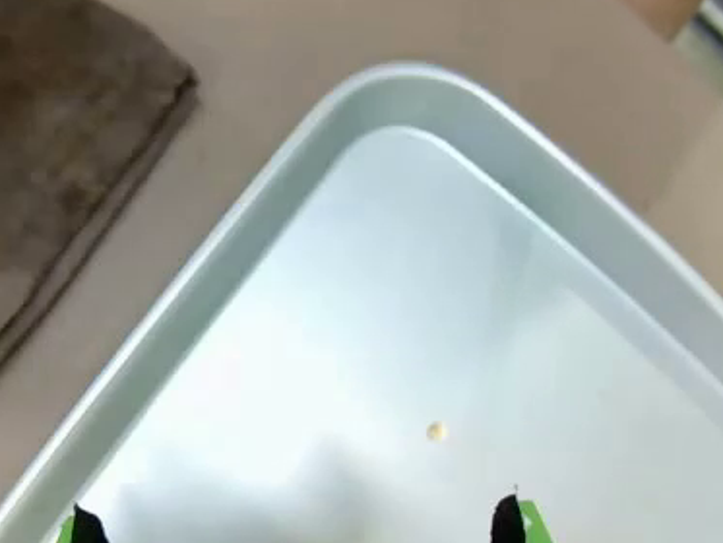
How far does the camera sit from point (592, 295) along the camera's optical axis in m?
0.290

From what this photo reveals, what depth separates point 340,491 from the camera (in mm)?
245

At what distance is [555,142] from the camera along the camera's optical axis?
30.5cm

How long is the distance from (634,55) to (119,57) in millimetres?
246

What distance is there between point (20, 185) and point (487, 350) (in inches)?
7.27

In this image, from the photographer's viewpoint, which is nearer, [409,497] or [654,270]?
[409,497]

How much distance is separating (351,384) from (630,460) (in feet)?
0.416

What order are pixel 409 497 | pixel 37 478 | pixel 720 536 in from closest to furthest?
pixel 37 478, pixel 409 497, pixel 720 536

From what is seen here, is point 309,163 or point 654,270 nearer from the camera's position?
point 309,163

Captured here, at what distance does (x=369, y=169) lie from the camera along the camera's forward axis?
0.899 feet

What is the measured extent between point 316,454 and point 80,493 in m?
0.084

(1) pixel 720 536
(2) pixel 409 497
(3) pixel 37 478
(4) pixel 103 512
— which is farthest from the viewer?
(1) pixel 720 536

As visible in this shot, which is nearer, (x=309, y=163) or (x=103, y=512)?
(x=103, y=512)

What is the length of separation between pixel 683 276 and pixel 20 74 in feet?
0.910

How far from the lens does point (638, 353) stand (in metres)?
0.291

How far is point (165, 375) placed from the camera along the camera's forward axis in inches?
9.20

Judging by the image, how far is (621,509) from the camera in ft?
0.896

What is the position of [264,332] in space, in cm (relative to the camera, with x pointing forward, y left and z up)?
(24.9, 3.4, -2.2)

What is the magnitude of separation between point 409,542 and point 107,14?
0.231 m

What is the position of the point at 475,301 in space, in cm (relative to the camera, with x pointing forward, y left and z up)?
(27.5, -4.5, -1.1)

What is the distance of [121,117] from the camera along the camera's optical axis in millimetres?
240

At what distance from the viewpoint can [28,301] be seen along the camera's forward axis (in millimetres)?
223

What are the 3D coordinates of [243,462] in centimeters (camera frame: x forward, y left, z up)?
(23.7, 4.0, -6.6)
